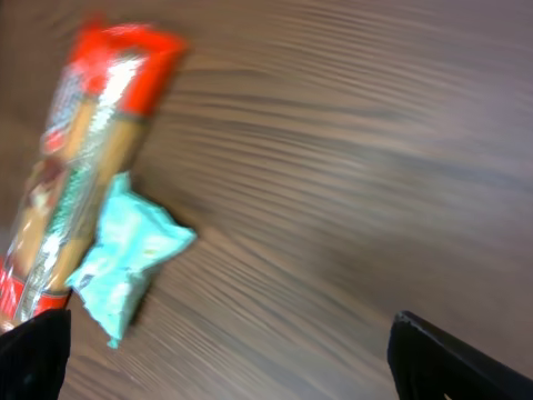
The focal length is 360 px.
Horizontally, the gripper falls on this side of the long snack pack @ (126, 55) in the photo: right
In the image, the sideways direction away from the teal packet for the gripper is right.
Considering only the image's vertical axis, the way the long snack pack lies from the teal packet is up.
